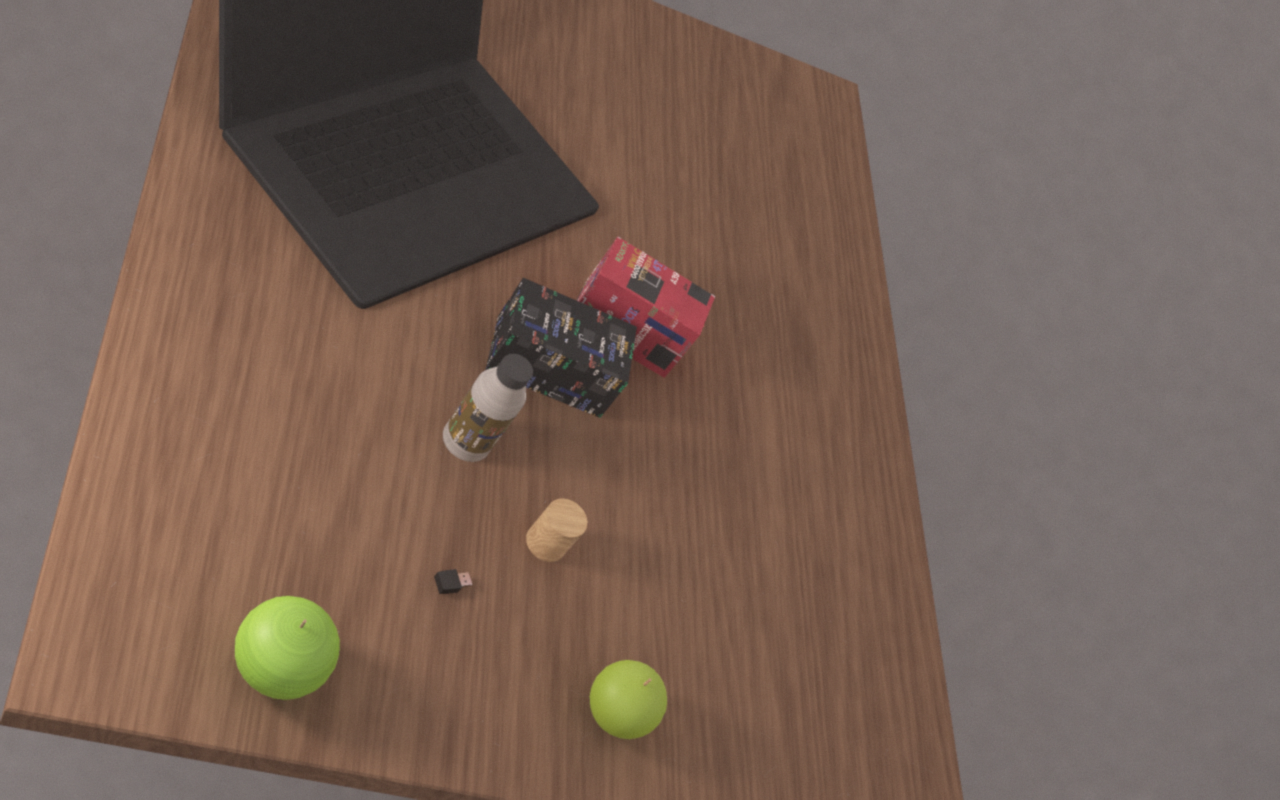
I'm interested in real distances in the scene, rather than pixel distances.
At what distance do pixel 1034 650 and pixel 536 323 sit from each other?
1414 mm

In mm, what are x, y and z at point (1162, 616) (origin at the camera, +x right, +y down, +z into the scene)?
(951, 394, 2742)

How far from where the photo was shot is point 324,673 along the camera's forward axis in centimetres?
116.3

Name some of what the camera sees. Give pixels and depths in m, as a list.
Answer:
- box (648, 304): 1.524 m
- cylinder (556, 530): 1.350 m

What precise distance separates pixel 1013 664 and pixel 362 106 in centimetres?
148.7

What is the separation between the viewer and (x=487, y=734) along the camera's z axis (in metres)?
1.26

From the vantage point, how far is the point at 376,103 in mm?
1604

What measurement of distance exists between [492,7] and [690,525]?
71.1 cm

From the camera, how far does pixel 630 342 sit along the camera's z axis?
150.1 cm

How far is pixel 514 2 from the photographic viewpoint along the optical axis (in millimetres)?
1832

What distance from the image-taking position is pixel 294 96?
5.030 feet

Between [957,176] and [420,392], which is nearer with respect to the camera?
[420,392]

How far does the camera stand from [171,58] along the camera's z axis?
2385 mm

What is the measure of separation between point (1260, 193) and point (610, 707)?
315.3 cm

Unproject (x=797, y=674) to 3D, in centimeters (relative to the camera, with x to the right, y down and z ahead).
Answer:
(15.1, 26.4, 144.8)

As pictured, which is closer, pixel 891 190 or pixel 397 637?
pixel 397 637

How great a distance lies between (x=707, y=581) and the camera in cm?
146.1

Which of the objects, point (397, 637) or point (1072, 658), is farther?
point (1072, 658)
